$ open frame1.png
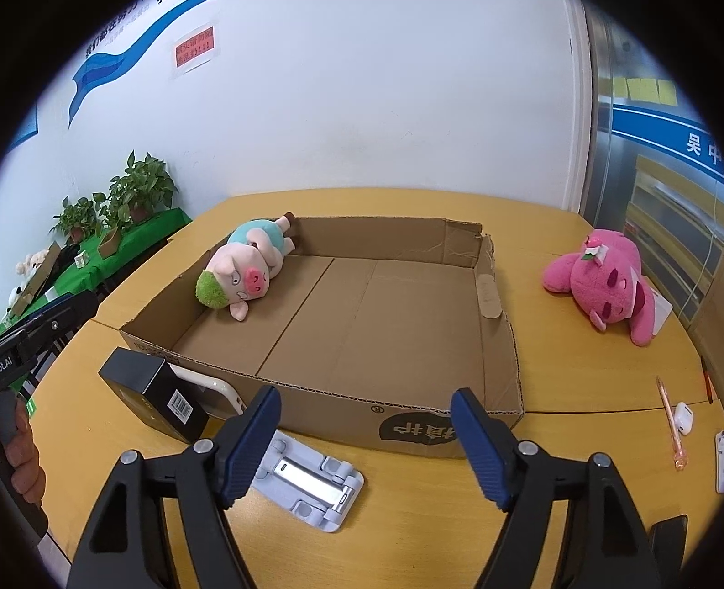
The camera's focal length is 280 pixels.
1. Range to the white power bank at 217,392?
~22 centimetres
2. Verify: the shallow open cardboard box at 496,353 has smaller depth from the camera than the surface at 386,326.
yes
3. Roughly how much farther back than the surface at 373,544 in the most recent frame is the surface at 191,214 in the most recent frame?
~96 centimetres
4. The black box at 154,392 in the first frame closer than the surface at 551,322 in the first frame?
yes
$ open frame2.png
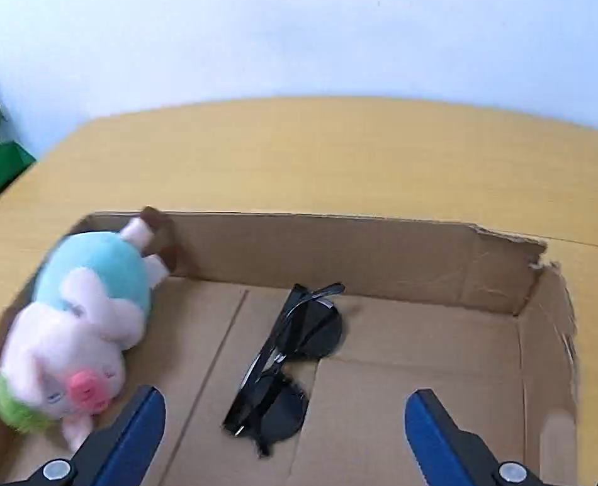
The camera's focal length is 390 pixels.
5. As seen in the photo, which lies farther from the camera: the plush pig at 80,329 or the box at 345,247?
the box
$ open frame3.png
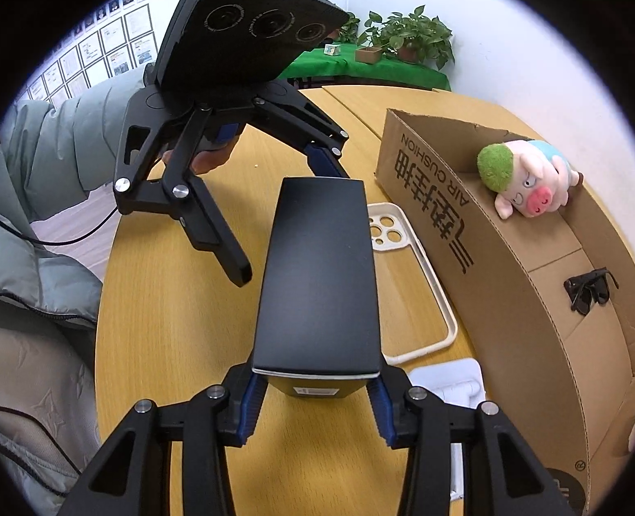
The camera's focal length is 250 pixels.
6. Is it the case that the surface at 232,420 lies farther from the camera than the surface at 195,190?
no
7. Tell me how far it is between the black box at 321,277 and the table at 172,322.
~16 centimetres
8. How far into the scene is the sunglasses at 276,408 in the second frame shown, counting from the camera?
~27 centimetres
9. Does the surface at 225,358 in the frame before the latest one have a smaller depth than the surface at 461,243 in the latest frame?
no
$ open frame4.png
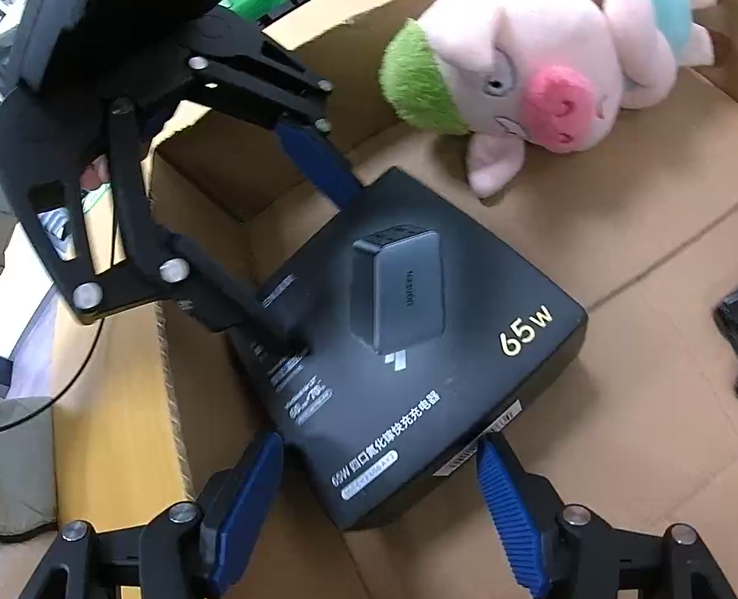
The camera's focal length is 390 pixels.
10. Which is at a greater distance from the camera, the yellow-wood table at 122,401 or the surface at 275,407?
the yellow-wood table at 122,401
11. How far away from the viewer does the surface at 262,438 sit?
~11 centimetres
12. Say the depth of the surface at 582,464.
~13 centimetres
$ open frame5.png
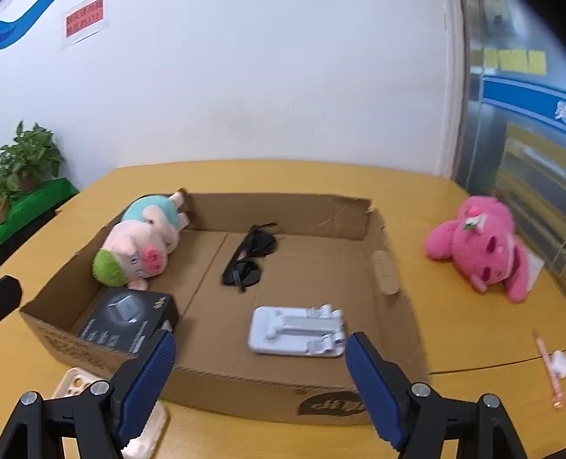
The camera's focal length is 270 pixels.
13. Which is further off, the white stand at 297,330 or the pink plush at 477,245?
the pink plush
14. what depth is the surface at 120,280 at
~32 centimetres
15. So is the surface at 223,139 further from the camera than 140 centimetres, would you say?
no
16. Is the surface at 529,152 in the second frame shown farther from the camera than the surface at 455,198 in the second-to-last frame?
yes
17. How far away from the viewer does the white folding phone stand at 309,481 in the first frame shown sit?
~19 centimetres
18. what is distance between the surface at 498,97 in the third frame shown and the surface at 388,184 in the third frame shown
~96 centimetres
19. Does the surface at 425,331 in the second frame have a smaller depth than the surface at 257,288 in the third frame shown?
no
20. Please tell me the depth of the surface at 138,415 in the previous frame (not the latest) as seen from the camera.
~25 centimetres
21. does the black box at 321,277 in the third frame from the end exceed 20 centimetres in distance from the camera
no
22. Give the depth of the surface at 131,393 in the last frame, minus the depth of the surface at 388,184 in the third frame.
-18 centimetres
